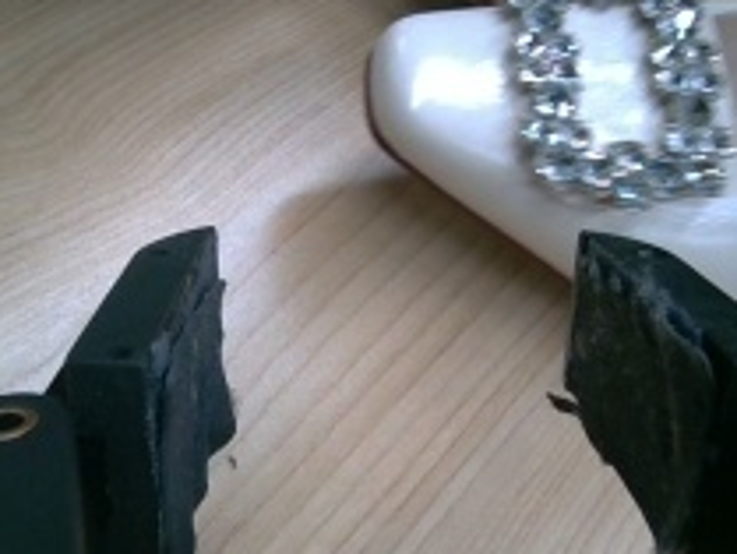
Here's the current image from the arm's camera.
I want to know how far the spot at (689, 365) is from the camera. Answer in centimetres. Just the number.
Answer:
7.9
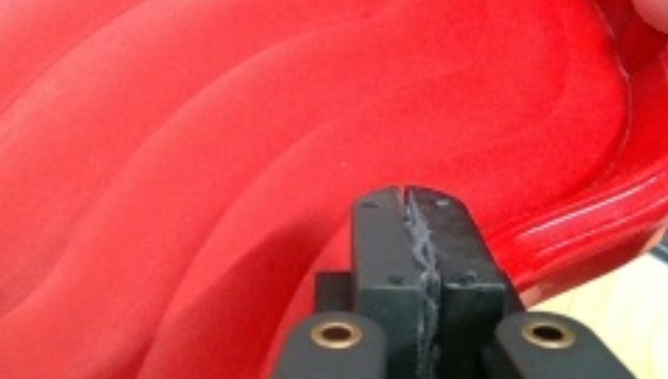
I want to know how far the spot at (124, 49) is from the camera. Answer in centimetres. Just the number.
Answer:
15.4
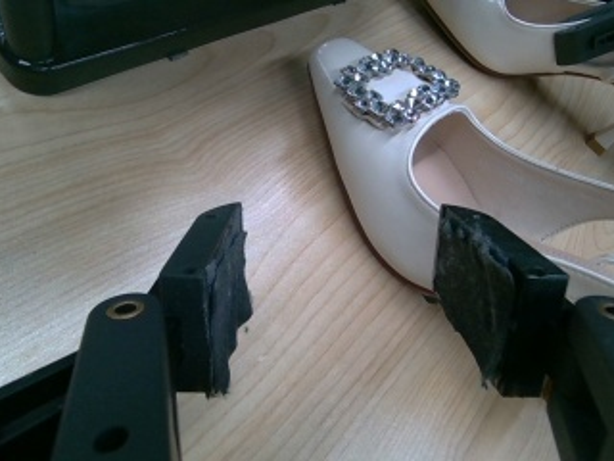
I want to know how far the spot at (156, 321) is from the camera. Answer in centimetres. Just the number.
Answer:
6.7
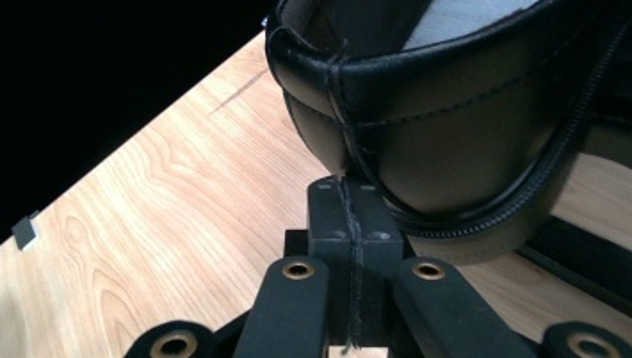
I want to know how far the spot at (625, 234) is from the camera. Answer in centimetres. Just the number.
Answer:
21.9
